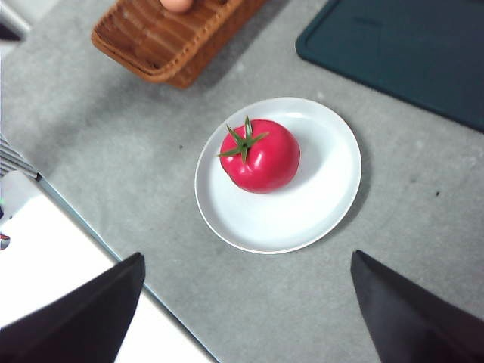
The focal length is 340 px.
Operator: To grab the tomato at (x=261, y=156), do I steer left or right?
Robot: right
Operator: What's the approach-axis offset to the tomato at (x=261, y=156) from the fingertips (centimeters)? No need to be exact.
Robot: 21 cm
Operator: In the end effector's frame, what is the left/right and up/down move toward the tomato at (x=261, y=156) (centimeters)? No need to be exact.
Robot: right: 1 cm, down: 3 cm
